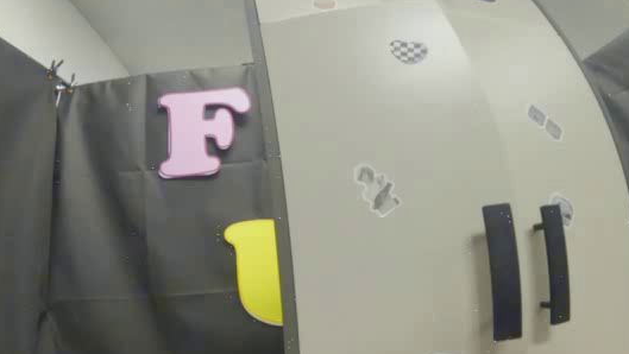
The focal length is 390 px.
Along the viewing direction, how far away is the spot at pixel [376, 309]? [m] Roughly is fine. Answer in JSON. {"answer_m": 0.41}
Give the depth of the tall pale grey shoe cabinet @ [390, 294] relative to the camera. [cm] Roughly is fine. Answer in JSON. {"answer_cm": 41}
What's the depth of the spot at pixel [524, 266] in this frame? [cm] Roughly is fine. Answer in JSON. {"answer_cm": 41}
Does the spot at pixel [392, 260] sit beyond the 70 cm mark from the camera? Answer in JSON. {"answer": false}
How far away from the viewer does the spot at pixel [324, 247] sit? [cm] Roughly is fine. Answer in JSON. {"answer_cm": 44}
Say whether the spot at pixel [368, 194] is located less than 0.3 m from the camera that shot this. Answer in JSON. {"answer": false}
